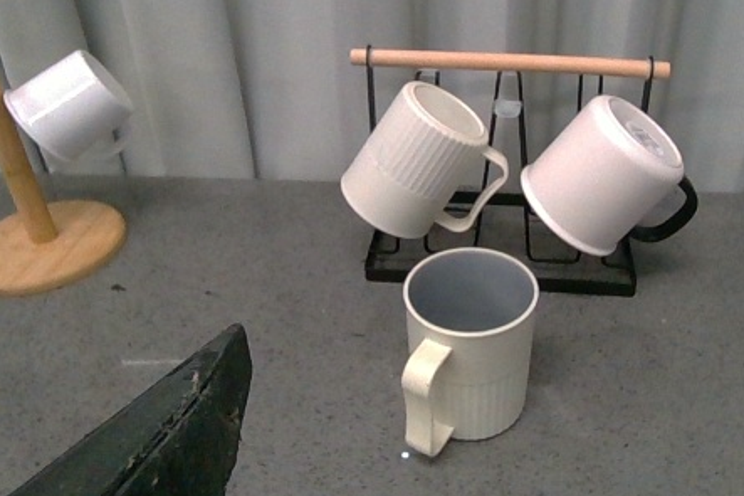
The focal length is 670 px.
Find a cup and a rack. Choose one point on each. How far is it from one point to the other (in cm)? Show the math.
Cup: pixel (471, 345), depth ≈ 37.8 cm
Rack: pixel (570, 276), depth ≈ 56.7 cm
Gap across the image ≈ 8.9 cm
Depth gap = 56.7 - 37.8 = 18.9 cm
Total distance = √(gap across the image² + depth gap²) = √(8.9² + 18.9²) = 20.9 cm
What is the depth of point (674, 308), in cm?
53.8
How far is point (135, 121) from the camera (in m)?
0.68
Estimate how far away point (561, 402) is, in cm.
45.4
